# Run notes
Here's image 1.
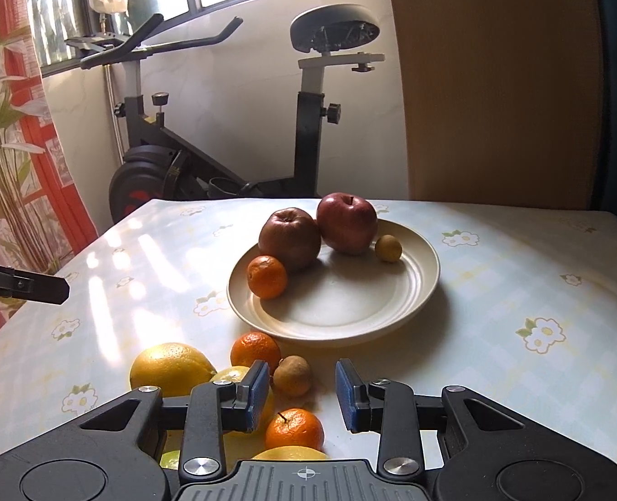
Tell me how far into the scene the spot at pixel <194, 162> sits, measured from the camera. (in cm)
Close to 97.4 cm.
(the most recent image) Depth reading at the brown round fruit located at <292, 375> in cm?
About 21.7 cm.
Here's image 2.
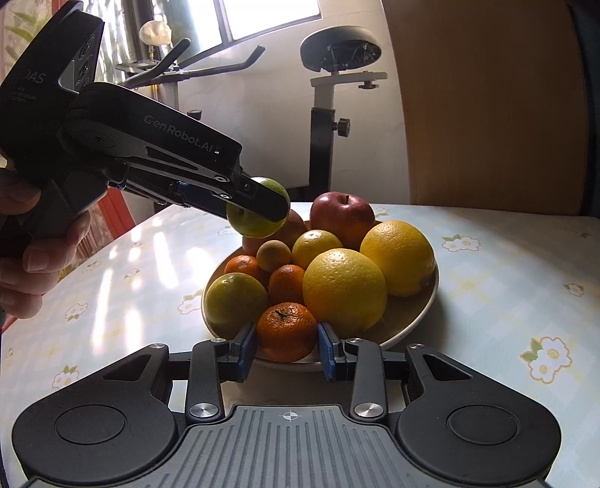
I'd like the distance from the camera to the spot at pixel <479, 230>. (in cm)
Somewhere near 27.3 cm.
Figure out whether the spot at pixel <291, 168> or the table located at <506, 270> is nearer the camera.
The table located at <506, 270> is closer to the camera.
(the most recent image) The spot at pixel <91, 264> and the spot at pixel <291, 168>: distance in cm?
It comes to 87.6 cm.
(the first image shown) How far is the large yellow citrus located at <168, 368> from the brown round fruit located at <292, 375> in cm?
I'd say 8.3 cm.
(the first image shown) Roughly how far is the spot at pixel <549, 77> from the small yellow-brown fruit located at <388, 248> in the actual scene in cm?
Estimated: 35.8 cm.
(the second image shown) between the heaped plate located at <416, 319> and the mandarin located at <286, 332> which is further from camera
Farther: the heaped plate
